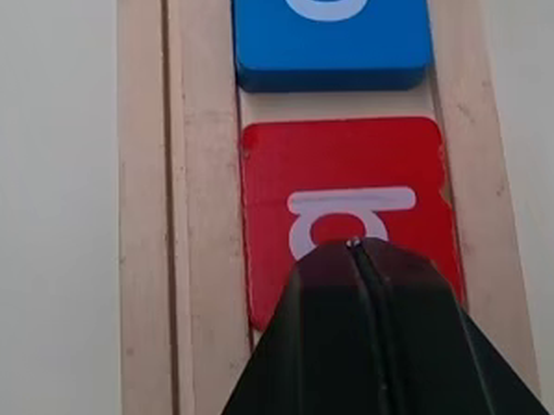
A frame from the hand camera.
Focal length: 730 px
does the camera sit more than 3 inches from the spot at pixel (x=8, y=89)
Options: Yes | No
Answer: Yes
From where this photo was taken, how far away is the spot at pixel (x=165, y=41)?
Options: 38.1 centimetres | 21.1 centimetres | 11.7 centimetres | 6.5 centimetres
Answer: 11.7 centimetres
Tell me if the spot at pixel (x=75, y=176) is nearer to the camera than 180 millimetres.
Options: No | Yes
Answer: Yes
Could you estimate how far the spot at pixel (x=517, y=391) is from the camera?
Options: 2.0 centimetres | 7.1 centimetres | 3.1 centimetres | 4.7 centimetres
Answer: 7.1 centimetres
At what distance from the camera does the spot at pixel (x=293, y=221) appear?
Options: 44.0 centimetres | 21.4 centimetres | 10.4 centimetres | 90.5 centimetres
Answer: 10.4 centimetres
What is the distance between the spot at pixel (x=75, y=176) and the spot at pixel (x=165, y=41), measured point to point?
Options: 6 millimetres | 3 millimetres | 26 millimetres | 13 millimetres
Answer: 26 millimetres
